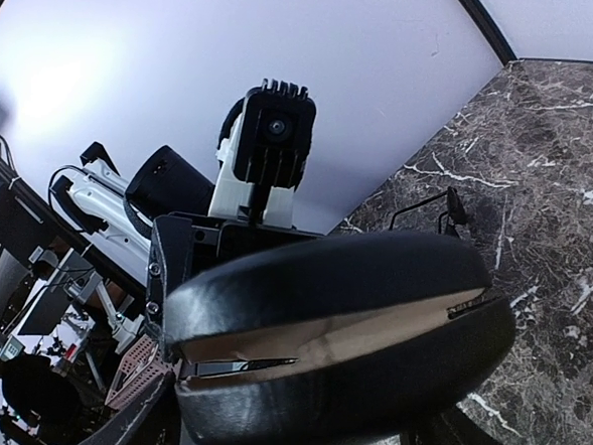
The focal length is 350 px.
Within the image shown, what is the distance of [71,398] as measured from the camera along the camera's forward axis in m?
2.027

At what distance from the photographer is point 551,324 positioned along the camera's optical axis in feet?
0.800

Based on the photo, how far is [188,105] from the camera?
0.632m

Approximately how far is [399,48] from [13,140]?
0.886 meters

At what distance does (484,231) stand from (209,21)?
592 millimetres

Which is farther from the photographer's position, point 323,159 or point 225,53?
point 323,159

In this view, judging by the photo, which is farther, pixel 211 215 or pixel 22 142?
pixel 22 142

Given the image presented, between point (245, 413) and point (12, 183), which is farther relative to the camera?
point (12, 183)

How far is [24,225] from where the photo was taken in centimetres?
73.4

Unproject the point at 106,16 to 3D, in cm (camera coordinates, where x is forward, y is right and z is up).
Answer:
(53.6, -38.1, 41.4)

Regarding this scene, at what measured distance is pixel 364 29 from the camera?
0.606m

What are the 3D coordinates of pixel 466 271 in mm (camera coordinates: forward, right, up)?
(52, 28, -8)

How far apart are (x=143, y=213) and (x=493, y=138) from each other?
51.5cm

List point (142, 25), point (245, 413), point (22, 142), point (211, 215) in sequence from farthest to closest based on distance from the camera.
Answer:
point (22, 142) > point (142, 25) > point (211, 215) > point (245, 413)

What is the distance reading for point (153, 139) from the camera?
0.649 metres

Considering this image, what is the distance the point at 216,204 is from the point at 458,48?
0.694 m

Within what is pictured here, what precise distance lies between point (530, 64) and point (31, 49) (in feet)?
3.404

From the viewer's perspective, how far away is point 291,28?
0.595 metres

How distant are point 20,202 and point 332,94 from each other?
834mm

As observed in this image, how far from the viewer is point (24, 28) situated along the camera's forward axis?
0.507 meters

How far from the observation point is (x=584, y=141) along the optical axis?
327 mm

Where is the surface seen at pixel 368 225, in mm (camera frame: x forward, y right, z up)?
(610, 130, -5)

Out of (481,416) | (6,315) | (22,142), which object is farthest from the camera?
(6,315)
